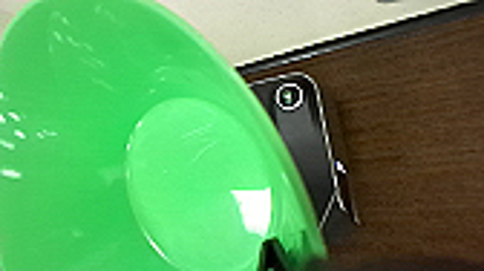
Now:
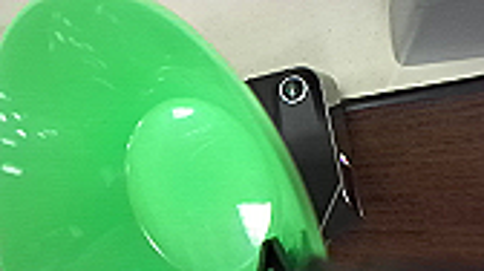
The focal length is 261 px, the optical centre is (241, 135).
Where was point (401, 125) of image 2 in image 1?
[380, 59]
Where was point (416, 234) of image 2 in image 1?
[393, 160]
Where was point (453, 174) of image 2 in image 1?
[427, 100]
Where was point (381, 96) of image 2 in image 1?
[361, 35]
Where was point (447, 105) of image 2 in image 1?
[422, 37]
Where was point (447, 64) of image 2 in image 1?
[422, 0]
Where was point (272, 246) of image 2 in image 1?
on the gripper
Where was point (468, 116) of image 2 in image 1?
[440, 46]
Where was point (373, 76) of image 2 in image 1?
[354, 17]
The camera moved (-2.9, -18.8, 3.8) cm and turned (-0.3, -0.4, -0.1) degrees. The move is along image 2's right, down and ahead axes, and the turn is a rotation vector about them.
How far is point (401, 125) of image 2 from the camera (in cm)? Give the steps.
In image 1: (380, 59)
Lens distortion: small
Corrected for the turn = (380, 59) rotated by (0.3, 0.4, 0.1) degrees = (383, 57)
Disparity in y = 57 − 125 = -68 px
Pixels from centre = 57 − 135 = -78 px
Depth = (focal length × move down − pixels from centre × move ahead) ÷ disparity = (261 × (-18.8) − (-78) × 3.8) ÷ (-68) = (-4906.8 − (-296.4)) ÷ (-68) = -4610.4 ÷ (-68) = 67.8 cm
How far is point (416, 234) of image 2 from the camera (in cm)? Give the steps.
In image 1: (393, 160)
Lens distortion: small
Corrected for the turn = (393, 160) rotated by (0.3, 0.4, 0.1) degrees = (395, 159)
Disparity in y = 159 − 234 = -75 px
Pixels from centre = 159 − 135 = 24 px
Depth = (focal length × move down − pixels from centre × move ahead) ÷ disparity = (261 × (-18.8) − 24 × 3.8) ÷ (-75) = (-4906.8 − 91.2) ÷ (-75) = -4998 ÷ (-75) = 66.6 cm
